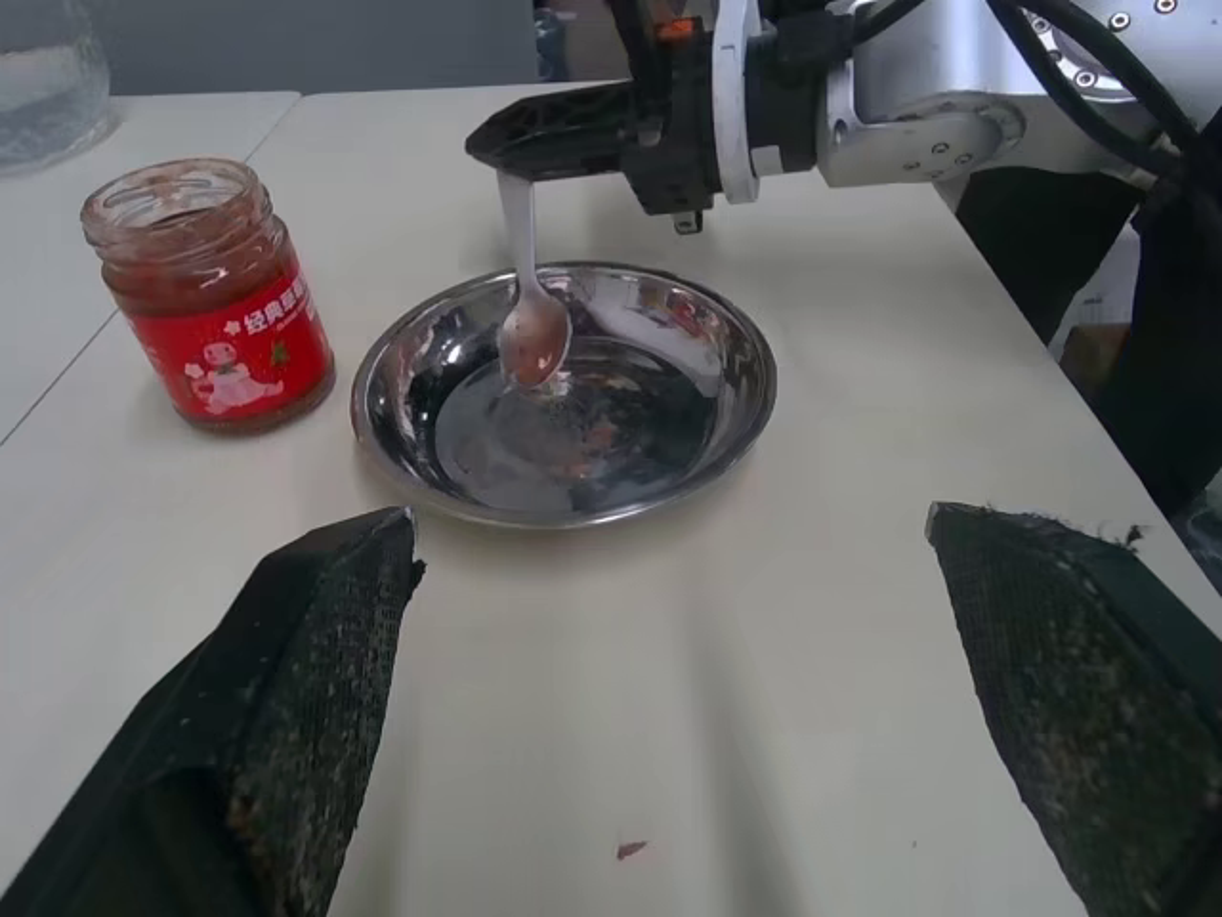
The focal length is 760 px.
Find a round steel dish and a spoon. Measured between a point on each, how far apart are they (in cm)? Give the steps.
Round steel dish: at (726, 440), depth ≈ 23.0 cm
Spoon: at (529, 304), depth ≈ 28.8 cm
Gap in the image plane ≈ 8.5 cm
Depth gap = 28.8 − 23.0 = 5.8 cm
Straight-line distance = √(gap in the image plane² + depth gap²) = √(8.5² + 5.8²) = 10.3 cm
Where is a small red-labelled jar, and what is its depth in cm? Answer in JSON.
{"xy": [207, 293], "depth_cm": 23.4}
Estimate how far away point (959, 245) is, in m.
0.348
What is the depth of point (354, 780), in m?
0.078
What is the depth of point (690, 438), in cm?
25.1
